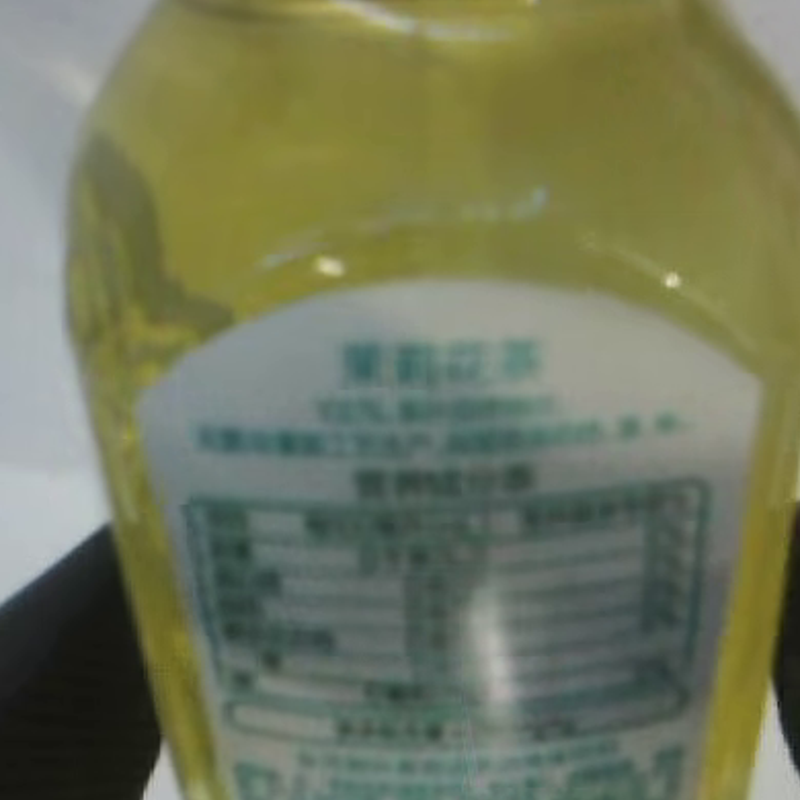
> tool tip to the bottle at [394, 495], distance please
2.1 inches.
